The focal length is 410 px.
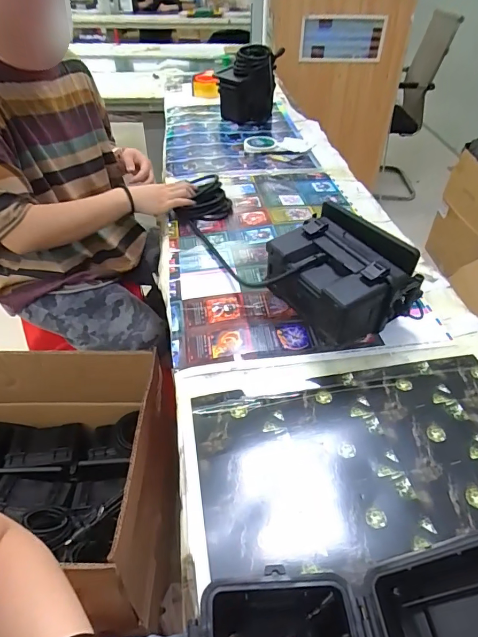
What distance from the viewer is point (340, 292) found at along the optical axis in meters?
0.496

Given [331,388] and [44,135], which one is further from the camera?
[44,135]

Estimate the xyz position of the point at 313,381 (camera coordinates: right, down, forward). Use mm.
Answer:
(93, 78, 513)

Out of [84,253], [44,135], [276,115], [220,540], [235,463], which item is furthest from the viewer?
[276,115]

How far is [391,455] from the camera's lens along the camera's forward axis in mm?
430

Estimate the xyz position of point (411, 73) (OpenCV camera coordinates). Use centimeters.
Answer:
(88.8, -126.3, 211.5)

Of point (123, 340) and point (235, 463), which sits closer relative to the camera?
point (235, 463)

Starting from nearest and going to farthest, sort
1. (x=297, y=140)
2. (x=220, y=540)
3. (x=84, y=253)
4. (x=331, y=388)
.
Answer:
(x=220, y=540) < (x=331, y=388) < (x=84, y=253) < (x=297, y=140)

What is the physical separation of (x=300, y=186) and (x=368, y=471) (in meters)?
0.668

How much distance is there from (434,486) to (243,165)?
80.9cm

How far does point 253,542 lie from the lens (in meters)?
0.367

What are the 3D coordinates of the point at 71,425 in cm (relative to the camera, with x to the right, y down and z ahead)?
(-41.3, 26.3, 101.2)

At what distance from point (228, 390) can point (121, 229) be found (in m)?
0.636

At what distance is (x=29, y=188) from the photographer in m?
0.747

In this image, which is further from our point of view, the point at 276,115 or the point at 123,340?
the point at 276,115

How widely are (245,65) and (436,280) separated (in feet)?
2.770

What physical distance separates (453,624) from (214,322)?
0.415 m

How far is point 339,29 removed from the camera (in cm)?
167.9

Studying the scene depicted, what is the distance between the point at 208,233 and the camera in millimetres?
774

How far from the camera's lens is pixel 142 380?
31.27 inches

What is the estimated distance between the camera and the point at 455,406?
474 millimetres

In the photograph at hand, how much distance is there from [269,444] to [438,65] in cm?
222.3

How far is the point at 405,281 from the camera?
0.513 metres
